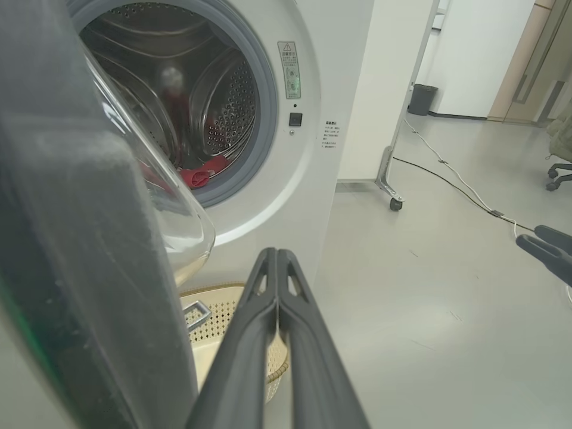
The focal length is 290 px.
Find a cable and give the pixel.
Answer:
(491,211)

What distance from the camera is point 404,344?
66.1cm

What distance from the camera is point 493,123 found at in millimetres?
3210

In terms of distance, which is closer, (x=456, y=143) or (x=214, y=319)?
(x=214, y=319)

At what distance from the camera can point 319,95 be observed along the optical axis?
1.435ft

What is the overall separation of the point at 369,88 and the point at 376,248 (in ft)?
1.917

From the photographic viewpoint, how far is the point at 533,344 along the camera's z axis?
701 mm

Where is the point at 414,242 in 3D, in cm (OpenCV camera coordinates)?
(44.8, 9.9, 102.7)

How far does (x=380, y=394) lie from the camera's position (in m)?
0.558

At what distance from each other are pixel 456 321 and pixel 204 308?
624mm

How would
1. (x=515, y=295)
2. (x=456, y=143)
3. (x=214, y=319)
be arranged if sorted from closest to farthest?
1. (x=214, y=319)
2. (x=515, y=295)
3. (x=456, y=143)

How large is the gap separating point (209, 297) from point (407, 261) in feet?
2.127

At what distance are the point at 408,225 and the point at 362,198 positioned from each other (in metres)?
0.228

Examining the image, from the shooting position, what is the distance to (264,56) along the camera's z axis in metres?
0.396

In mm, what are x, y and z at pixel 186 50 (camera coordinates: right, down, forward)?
(-207, -340, 589)

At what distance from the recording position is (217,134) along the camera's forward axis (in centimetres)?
72.9

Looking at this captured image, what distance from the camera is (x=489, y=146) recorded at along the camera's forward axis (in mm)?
2345

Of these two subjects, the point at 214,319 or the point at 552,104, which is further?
the point at 552,104
